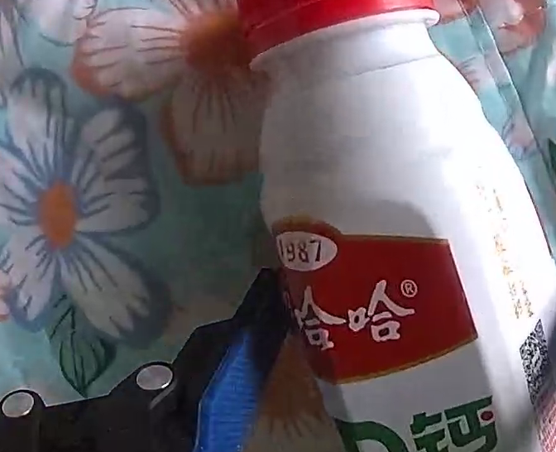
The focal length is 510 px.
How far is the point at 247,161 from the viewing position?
0.127m

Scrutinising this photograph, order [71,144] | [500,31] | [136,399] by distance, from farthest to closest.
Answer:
[71,144]
[500,31]
[136,399]

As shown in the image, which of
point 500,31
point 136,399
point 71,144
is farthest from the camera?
point 71,144

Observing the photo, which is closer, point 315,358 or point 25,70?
point 315,358

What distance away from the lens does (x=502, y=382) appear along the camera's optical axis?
8.2 cm

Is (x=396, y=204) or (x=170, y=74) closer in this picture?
(x=396, y=204)

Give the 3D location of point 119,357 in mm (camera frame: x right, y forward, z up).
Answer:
(-50, 147, -40)

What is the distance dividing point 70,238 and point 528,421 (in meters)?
0.122

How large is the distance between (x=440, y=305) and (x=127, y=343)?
99 millimetres

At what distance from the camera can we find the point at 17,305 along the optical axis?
0.472ft

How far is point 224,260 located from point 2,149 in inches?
2.87

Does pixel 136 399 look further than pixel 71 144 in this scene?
No

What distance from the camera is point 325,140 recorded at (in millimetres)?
87

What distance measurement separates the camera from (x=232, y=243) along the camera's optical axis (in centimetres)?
13.4

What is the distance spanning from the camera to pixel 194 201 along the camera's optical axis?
0.429 feet

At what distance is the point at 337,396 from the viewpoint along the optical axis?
0.093 meters

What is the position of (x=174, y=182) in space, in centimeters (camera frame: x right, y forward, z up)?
(-2.7, 13.0, 1.0)

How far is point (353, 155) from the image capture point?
0.084 meters

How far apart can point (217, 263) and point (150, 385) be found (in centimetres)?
5.6

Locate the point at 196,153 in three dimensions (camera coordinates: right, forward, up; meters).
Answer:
(-0.021, 0.127, 0.017)

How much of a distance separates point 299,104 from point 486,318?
0.050 m

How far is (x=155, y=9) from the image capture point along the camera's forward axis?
118mm
